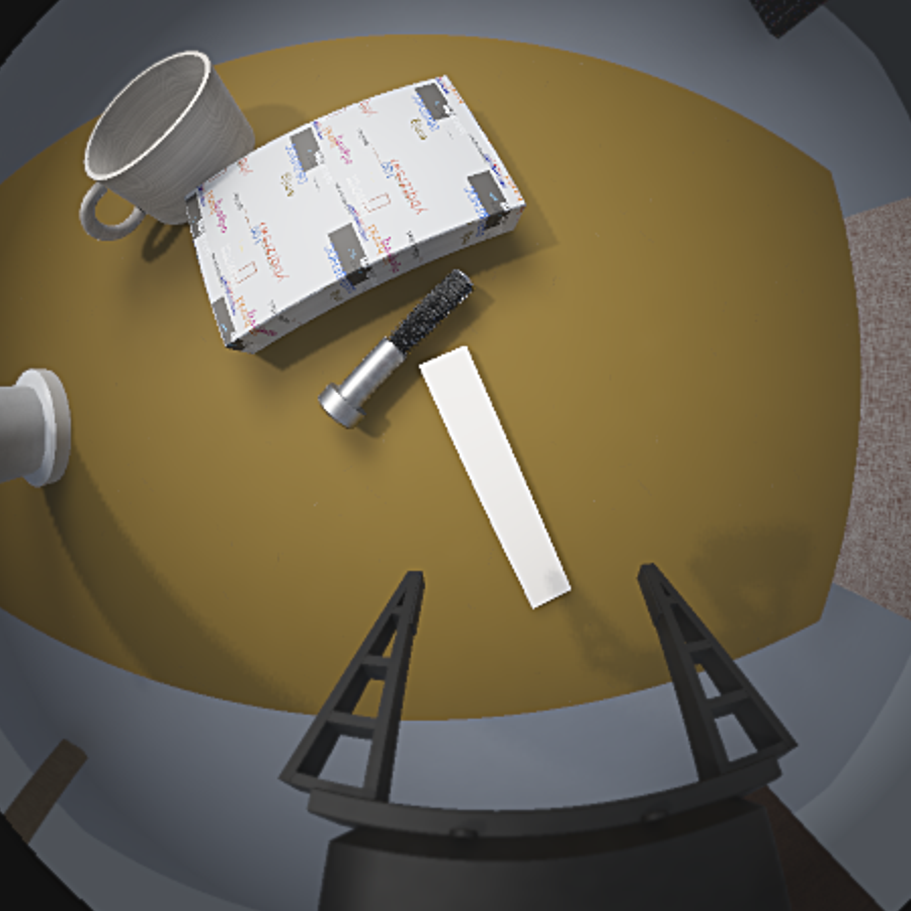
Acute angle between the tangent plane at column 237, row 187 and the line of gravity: 90°
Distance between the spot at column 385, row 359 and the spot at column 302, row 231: 77 mm
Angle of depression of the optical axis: 81°
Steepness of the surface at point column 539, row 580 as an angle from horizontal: 0°
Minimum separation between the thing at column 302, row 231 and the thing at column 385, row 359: 13 mm
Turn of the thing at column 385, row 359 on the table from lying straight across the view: 47°
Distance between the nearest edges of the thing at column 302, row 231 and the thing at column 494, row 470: 51 mm
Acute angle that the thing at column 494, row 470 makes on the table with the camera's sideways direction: 65°
